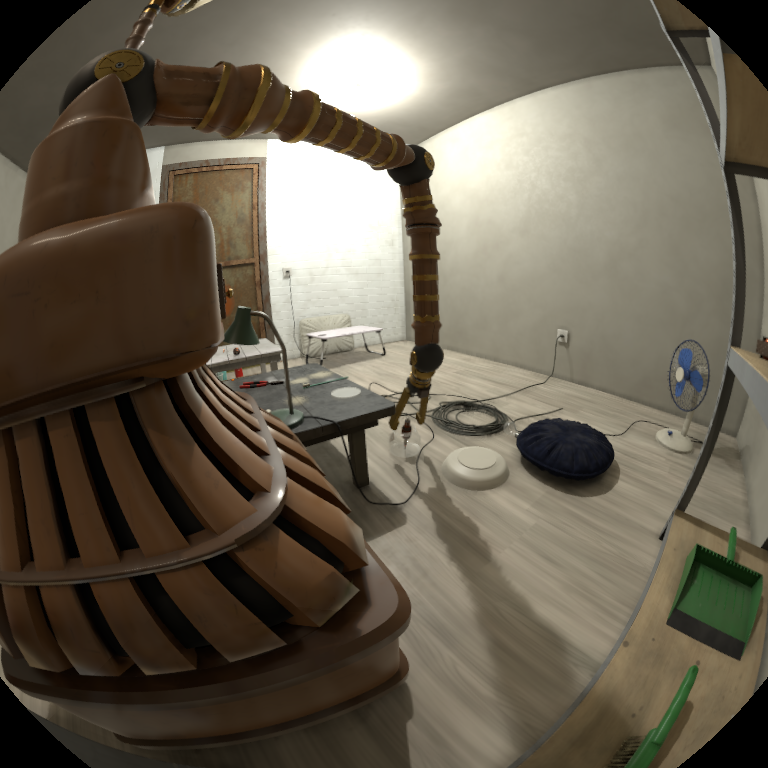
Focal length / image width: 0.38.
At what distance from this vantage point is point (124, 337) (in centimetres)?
14.0

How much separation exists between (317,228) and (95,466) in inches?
114.66

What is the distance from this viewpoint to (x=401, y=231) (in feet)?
9.942

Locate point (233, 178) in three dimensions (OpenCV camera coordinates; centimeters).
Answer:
(-140.3, -191.5, 198.3)

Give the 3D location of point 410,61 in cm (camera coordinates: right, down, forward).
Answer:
(17.6, -214.4, 106.4)

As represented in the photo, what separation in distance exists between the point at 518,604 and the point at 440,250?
9.235 ft

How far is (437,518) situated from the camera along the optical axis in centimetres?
76.6

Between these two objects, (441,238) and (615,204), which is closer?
(615,204)

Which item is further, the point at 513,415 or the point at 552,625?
the point at 513,415

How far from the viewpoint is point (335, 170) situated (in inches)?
95.68

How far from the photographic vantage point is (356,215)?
8.876 ft

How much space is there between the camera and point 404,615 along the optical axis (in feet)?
0.725

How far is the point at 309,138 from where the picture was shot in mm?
380

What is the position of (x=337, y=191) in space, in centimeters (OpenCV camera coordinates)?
(-47.9, -198.1, 251.9)

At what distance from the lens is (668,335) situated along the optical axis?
110.7 cm

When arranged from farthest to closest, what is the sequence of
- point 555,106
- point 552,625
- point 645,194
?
point 555,106 > point 645,194 > point 552,625

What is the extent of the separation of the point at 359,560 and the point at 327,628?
7.8 centimetres

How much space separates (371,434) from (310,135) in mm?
1126

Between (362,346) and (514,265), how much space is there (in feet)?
5.904

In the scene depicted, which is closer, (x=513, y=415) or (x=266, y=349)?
(x=513, y=415)

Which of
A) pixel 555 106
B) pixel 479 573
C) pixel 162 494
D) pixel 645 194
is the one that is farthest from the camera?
pixel 555 106

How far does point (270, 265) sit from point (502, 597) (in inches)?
110.93

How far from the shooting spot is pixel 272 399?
92.2 centimetres
